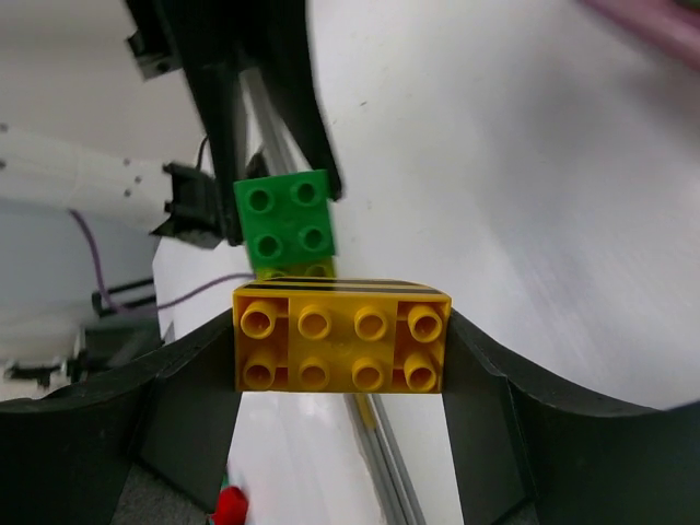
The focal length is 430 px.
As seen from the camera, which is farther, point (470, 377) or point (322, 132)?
point (322, 132)

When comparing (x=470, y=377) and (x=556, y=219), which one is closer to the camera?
(x=470, y=377)

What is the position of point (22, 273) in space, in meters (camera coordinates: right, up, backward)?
(-1.874, -0.081, -2.357)

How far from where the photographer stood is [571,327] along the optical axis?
0.869ft

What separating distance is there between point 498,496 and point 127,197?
453 millimetres

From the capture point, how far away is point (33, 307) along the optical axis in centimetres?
244.5

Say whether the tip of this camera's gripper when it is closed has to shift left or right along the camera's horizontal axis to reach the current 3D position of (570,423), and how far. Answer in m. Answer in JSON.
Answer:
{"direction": "right", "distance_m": 0.032}

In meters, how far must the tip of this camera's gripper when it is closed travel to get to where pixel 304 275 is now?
0.02

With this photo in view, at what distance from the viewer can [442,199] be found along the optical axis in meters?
0.35

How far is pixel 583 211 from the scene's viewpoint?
262 millimetres

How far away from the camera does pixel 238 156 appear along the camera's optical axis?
158mm

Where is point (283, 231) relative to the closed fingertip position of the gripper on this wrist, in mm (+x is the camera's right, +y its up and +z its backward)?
(-21, 29, -1)

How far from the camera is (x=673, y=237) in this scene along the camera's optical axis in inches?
8.85

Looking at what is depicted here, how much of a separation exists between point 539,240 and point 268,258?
20.3 cm

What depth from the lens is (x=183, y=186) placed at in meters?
0.48

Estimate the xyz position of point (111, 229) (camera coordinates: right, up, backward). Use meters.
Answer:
(-1.505, 0.183, -2.576)

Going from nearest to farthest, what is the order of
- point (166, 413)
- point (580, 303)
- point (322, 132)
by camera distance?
point (166, 413), point (322, 132), point (580, 303)

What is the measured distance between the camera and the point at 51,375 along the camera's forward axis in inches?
93.65

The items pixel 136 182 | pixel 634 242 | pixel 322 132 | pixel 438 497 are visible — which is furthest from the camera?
pixel 136 182

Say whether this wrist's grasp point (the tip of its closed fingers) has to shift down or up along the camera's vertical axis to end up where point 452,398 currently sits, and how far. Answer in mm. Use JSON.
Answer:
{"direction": "down", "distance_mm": 20}

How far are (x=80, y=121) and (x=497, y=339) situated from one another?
0.72 m

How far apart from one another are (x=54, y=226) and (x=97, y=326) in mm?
704

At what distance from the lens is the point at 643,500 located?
45 millimetres

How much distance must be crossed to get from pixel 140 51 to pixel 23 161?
0.918ft

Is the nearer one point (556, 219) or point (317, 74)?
point (556, 219)

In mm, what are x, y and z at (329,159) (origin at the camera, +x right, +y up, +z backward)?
(-12, 39, -168)

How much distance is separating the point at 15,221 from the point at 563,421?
9.724 ft
